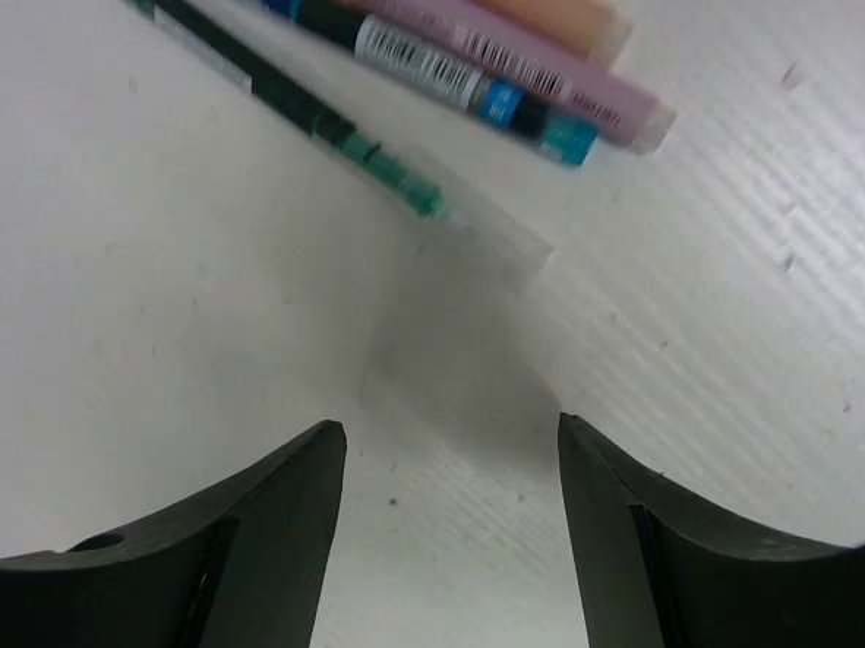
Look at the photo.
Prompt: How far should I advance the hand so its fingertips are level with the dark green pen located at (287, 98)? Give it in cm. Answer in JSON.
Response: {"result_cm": 5.7}

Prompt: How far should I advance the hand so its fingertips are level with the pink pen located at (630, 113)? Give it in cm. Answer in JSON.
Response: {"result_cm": 4.0}

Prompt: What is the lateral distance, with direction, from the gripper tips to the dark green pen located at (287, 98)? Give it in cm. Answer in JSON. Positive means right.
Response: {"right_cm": -3.9}

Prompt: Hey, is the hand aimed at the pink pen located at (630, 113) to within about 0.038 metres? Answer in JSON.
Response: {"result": false}

